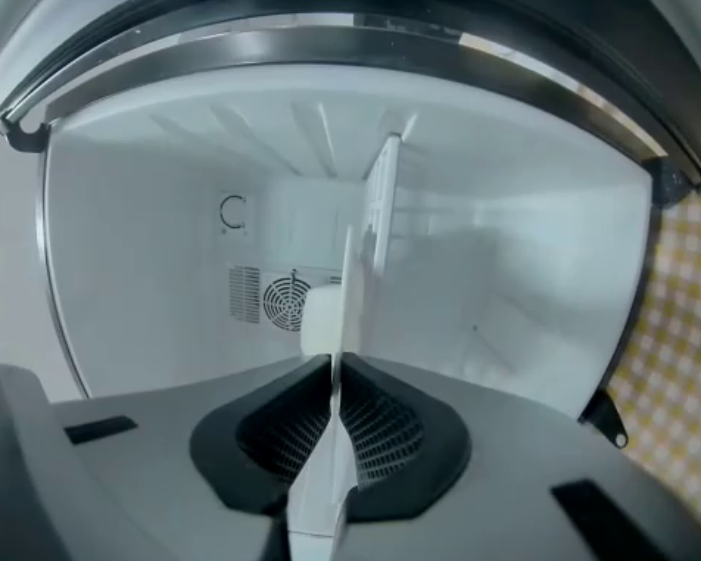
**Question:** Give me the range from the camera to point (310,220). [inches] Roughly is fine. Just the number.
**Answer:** 11

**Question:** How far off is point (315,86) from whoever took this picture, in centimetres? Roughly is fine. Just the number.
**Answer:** 6

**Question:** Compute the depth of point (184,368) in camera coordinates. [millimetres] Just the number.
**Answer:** 258

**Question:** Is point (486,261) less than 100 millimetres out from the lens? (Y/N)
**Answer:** N

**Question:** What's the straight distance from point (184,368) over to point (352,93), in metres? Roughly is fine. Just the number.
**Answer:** 0.36

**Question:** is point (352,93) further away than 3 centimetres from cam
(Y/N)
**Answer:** Y

